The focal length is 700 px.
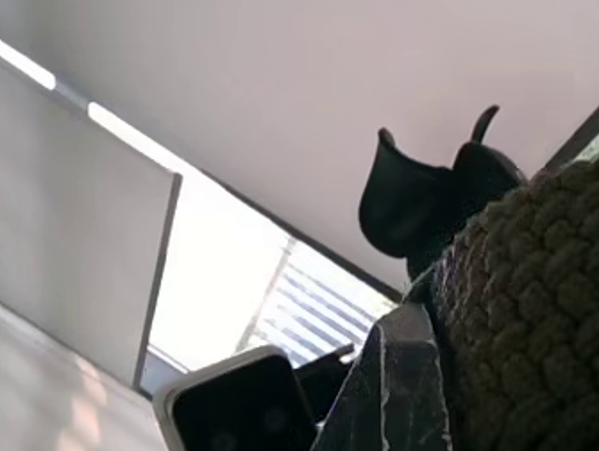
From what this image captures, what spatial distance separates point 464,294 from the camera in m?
0.074

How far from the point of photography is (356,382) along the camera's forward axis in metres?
0.075

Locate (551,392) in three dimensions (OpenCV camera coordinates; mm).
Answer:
(22, 15, 58)

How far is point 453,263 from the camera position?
80 mm

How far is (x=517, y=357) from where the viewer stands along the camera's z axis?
6.2 cm

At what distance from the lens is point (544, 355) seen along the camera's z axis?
61mm

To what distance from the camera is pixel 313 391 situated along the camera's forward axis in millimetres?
236

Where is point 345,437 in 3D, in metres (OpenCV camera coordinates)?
(0.005, 0.021, 0.068)

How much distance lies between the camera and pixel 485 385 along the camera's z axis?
0.064m

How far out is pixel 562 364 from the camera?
59 millimetres

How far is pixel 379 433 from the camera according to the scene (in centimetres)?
6.5
